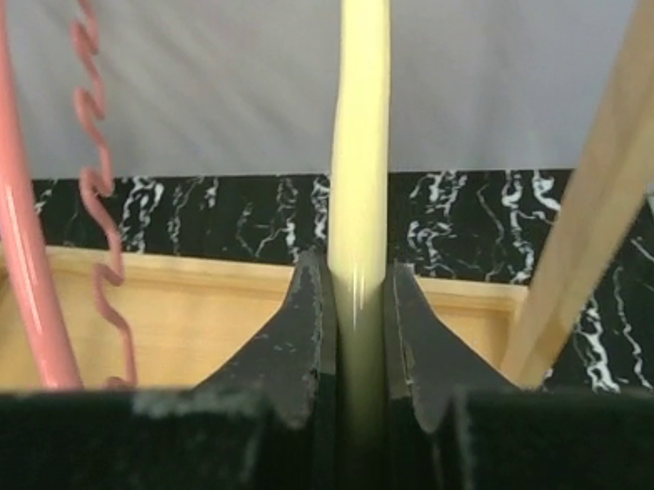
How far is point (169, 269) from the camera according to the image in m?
0.671

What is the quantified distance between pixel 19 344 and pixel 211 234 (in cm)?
22.0

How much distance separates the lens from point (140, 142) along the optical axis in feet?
2.441

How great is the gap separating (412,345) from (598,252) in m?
0.237

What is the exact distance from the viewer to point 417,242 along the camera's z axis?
0.724 meters

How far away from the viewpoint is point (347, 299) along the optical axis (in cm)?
11.8

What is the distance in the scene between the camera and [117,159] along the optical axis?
0.771 metres

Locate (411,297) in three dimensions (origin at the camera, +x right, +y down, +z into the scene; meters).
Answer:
(0.015, 0.009, 0.117)

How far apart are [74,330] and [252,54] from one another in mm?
335

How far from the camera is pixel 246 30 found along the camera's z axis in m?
0.595

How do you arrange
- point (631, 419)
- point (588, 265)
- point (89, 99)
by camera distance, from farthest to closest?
1. point (89, 99)
2. point (588, 265)
3. point (631, 419)

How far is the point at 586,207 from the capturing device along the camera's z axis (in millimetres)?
293

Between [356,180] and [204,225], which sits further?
[204,225]

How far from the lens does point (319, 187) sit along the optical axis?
2.533 feet

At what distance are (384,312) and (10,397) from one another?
0.080 m

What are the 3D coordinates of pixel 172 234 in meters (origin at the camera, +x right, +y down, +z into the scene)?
(-0.173, -0.014, 0.753)

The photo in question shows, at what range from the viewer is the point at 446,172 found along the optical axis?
771mm

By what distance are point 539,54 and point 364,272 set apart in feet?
1.845

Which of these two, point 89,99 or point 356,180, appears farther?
point 89,99

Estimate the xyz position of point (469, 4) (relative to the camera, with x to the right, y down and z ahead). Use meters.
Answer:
(0.127, -0.215, 0.559)

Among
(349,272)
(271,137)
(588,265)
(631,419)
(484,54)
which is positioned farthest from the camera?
(271,137)

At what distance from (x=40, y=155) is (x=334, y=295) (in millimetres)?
742

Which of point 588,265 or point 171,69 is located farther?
point 171,69
